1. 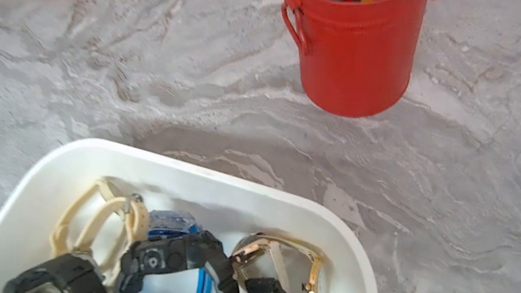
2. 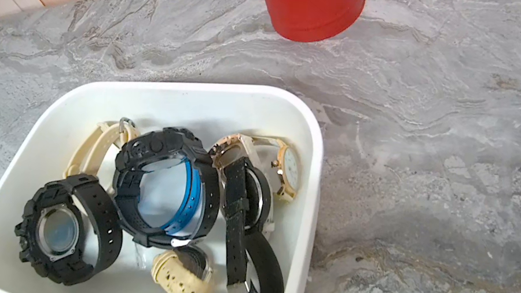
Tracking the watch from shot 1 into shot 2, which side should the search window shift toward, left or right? left
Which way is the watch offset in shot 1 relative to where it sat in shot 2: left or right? right
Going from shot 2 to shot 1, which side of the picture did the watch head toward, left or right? right
